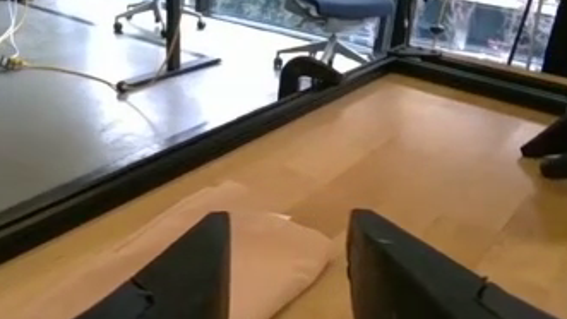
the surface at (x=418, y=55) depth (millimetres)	826
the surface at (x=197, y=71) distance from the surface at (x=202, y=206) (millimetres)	2900
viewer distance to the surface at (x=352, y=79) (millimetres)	722
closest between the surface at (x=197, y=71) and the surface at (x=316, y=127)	surface at (x=316, y=127)
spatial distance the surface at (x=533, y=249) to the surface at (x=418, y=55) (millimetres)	447
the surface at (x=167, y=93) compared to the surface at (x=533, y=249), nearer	surface at (x=533, y=249)
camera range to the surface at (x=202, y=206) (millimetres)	407
